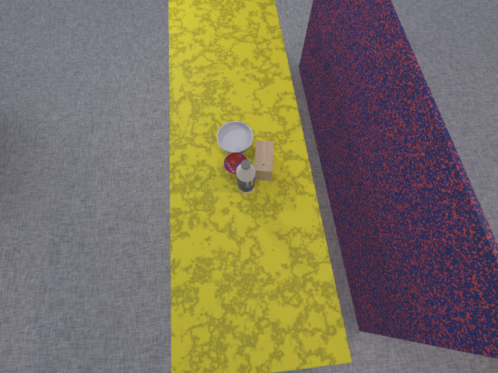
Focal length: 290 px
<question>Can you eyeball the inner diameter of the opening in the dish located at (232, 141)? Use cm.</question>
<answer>13.2 centimeters</answer>
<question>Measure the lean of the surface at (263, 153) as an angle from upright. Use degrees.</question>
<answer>90 degrees</answer>
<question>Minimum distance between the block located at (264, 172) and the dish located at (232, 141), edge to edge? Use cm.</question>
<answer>2.5 centimeters</answer>
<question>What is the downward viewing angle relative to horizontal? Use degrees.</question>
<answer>67 degrees</answer>
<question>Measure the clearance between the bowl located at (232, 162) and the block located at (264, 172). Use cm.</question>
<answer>2.5 centimeters</answer>
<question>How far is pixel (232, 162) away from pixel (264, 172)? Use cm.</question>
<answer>15.2 centimeters</answer>
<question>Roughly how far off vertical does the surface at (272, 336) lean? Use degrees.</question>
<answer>90 degrees</answer>
